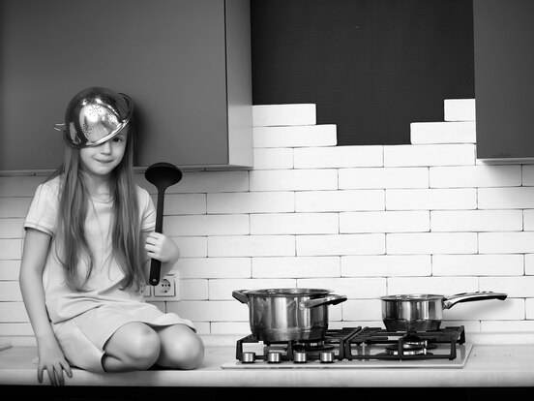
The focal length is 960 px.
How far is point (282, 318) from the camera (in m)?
2.766
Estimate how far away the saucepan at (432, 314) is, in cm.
292.0
